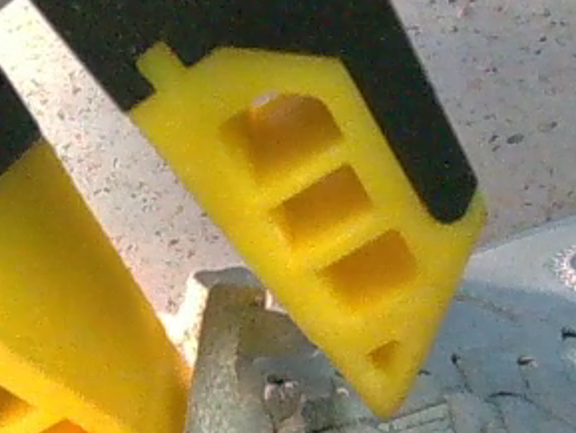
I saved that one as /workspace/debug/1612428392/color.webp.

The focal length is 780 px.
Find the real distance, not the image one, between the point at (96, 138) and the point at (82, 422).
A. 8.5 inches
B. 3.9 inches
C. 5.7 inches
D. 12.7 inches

A

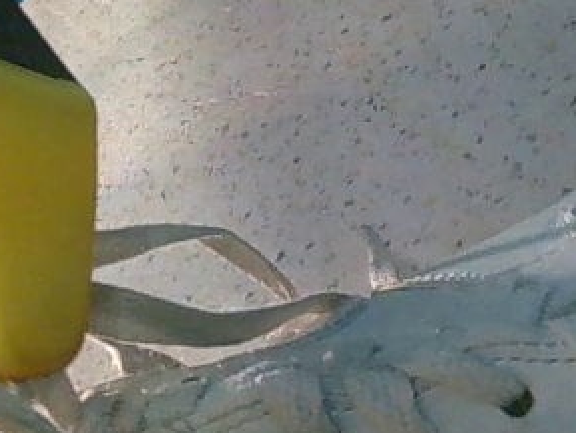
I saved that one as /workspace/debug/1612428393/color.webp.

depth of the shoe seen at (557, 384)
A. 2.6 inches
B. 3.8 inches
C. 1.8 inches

B

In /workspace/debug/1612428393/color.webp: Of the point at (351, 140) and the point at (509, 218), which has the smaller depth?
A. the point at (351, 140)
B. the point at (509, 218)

B

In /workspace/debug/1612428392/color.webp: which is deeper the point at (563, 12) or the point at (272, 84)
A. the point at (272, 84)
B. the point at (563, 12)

B

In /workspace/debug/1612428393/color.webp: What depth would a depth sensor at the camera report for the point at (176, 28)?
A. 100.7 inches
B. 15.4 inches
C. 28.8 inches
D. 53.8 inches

B

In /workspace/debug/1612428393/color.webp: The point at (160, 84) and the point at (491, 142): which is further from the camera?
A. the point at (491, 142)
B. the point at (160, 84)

B

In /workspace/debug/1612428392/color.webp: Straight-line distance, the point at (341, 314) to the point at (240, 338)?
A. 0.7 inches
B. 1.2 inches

B

